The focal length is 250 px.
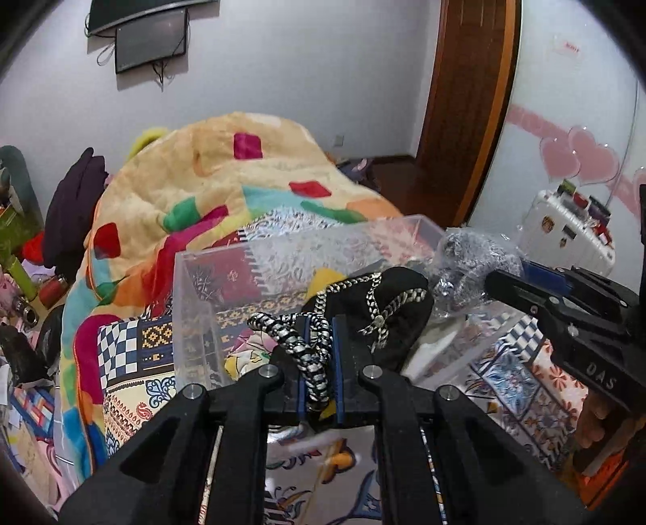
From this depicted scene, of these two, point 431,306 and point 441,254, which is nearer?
point 431,306

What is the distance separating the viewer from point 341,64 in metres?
1.28

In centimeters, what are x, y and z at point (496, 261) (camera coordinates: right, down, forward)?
(10.7, 0.0, 12.7)

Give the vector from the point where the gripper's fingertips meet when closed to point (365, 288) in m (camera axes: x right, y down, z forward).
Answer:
(0.024, -0.019, 0.010)

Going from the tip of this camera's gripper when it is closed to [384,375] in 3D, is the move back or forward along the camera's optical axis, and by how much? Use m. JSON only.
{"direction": "back", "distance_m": 0.055}

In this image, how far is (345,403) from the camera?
67 millimetres

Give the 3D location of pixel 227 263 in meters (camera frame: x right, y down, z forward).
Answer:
(-0.082, 0.002, 0.202)

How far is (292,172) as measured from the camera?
2.063ft

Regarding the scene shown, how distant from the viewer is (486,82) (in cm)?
114.7

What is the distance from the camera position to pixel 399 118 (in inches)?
71.95

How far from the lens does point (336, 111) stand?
5.018ft

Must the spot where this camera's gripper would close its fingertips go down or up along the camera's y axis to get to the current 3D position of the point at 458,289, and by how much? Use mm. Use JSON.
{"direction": "up", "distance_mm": 19}

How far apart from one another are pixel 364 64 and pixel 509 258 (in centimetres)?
185.2

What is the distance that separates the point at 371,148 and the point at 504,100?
4.178 ft

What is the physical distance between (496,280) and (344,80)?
5.820ft

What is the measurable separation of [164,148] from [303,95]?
1.15 meters

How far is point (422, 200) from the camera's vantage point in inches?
66.17

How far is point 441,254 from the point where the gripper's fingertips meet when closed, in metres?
0.08

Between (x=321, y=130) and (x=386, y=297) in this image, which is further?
(x=321, y=130)

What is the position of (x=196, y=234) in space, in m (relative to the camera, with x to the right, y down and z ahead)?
(-0.206, -0.043, 0.361)

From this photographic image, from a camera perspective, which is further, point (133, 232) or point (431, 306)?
point (133, 232)

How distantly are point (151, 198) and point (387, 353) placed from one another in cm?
64.6

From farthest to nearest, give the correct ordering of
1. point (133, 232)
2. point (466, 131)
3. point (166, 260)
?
point (466, 131) → point (133, 232) → point (166, 260)

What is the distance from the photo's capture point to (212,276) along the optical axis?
20.1cm

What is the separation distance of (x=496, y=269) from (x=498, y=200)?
4.105ft

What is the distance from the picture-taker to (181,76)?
88.3cm

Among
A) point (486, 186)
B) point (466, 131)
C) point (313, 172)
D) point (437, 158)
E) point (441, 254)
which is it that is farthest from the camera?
point (437, 158)
